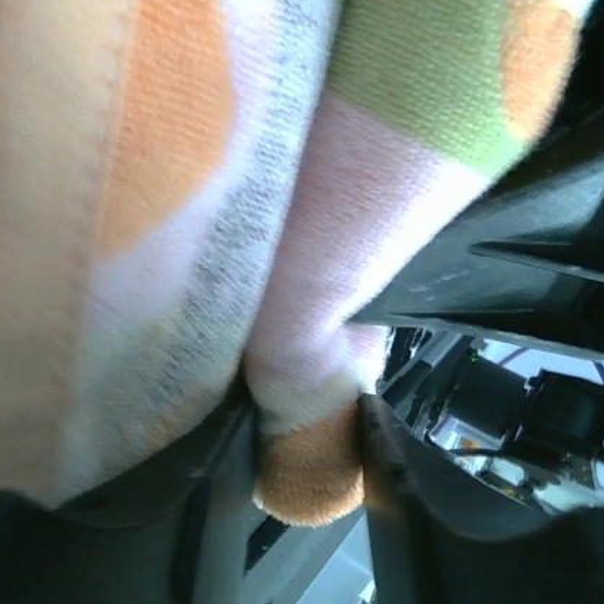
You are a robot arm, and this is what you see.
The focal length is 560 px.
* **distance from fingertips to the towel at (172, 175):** 3.3 inches
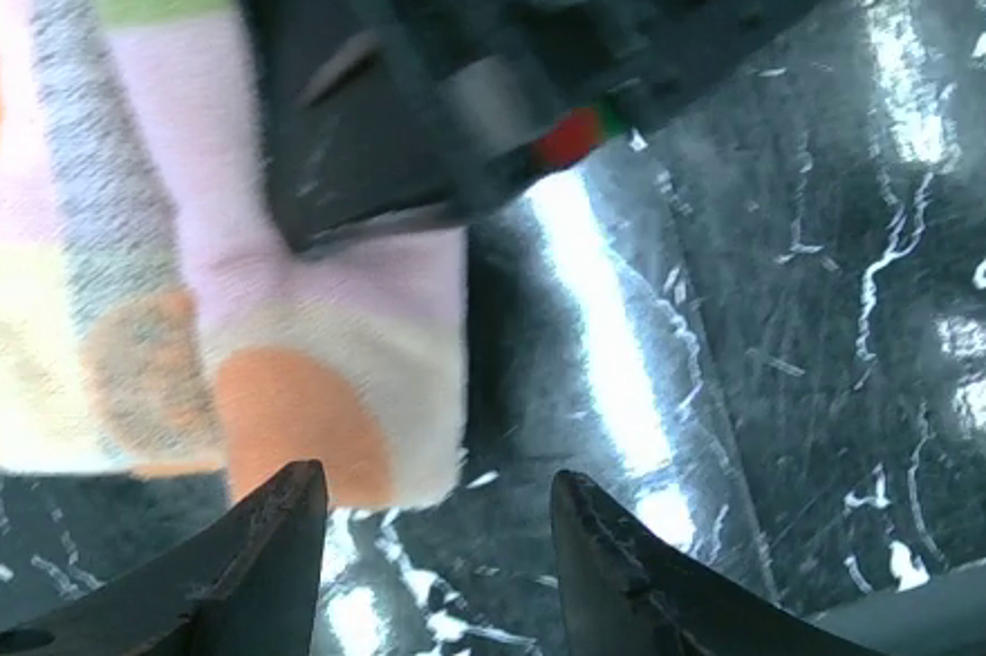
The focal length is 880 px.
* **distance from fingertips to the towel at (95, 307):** 3.2 inches
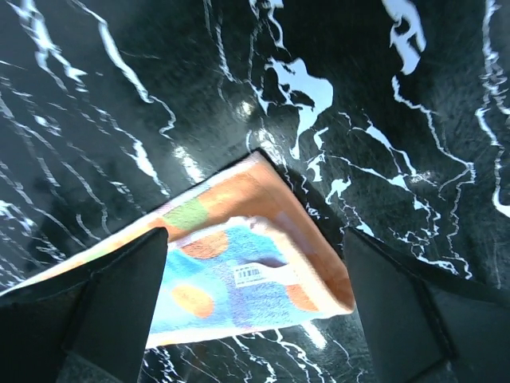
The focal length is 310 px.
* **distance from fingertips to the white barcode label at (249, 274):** 3.7 inches
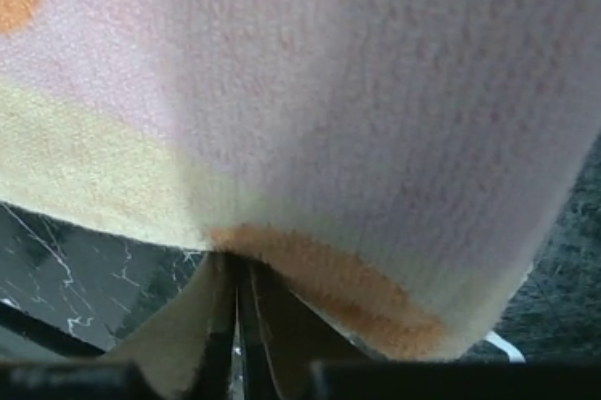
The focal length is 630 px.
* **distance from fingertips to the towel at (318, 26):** 3.2 inches
